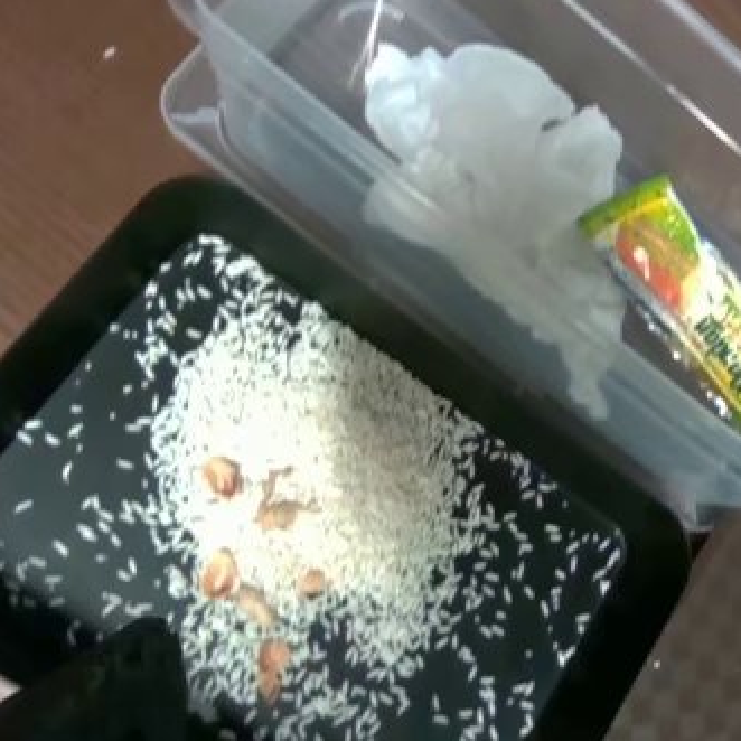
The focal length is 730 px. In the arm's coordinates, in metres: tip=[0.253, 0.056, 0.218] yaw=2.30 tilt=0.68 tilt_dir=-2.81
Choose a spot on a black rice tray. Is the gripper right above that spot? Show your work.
Black rice tray: at (406, 565)
Spot straight below the gripper: (306, 554)
Gap right in the picture ≈ 0.043 m
Gap up in the picture ≈ -0.005 m
Picture right, in the arm's axes = (cos(yaw), sin(yaw)) = (cos(2.30), sin(2.30)) = (-0.666, 0.746)
Picture up, in the arm's axes = (-sin(yaw), cos(yaw)) = (-0.746, -0.666)
Move = gap right * picture right + gap up * picture up = 0.043 * (-0.666, 0.746) + (-0.005) * (-0.746, -0.666) = (-0.025, 0.035) m
New position = tip + move = (0.253, 0.056) + (-0.025, 0.035) = (0.228, 0.091) m
Distance to move = sqrt((-0.025)^2 + 0.035^2) = 0.043 m
Lined up (within 0.02 m)? 0.043 >= 0.02, so no
